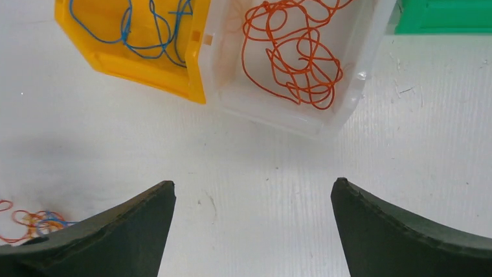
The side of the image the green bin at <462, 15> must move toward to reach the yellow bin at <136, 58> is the left.
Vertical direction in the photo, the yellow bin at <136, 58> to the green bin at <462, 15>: up.
